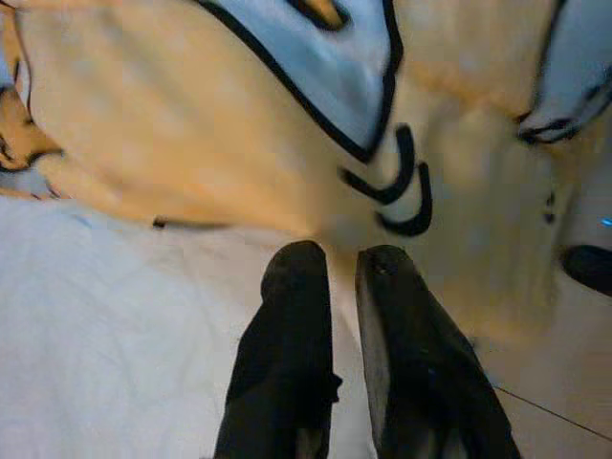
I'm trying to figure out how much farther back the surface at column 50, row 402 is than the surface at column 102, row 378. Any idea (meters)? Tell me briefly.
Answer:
Around 0.060 m deeper.
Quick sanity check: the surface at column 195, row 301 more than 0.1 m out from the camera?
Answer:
yes
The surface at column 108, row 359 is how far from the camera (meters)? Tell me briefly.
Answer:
0.365 m.
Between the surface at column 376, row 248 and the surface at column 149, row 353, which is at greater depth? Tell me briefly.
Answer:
The surface at column 149, row 353 is the farther one.
